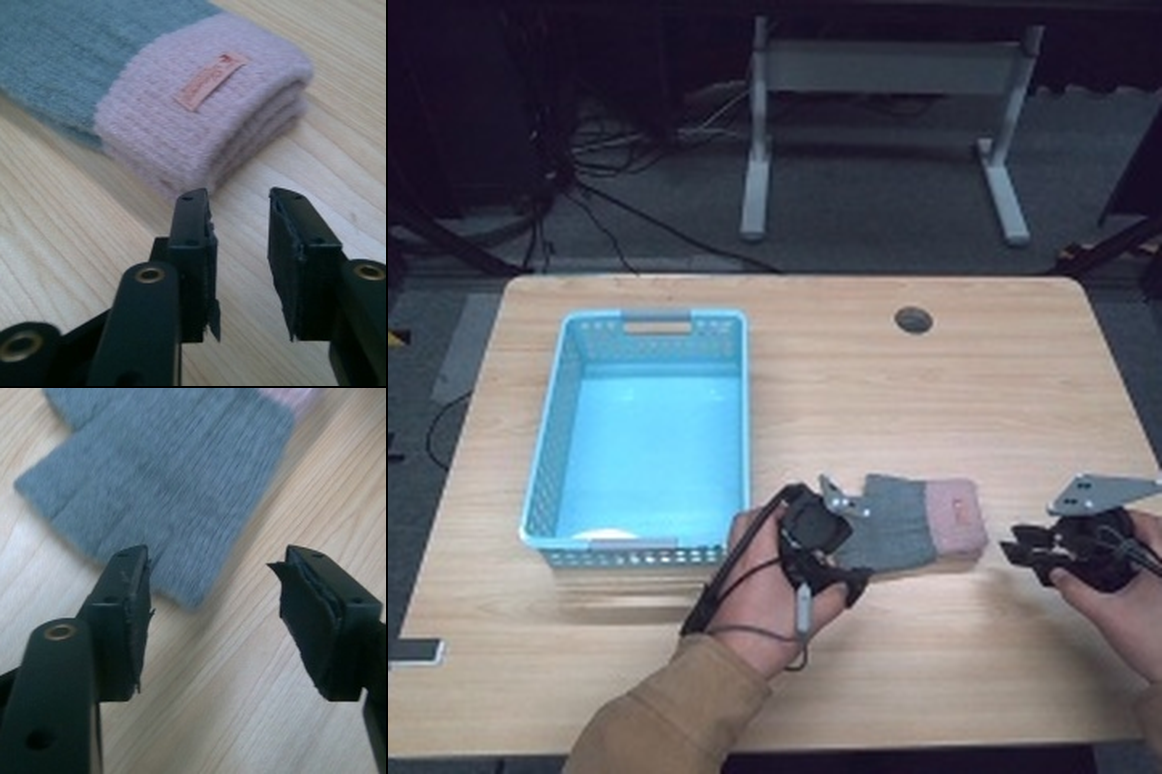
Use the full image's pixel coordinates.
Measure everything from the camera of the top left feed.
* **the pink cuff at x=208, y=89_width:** 8.3 cm
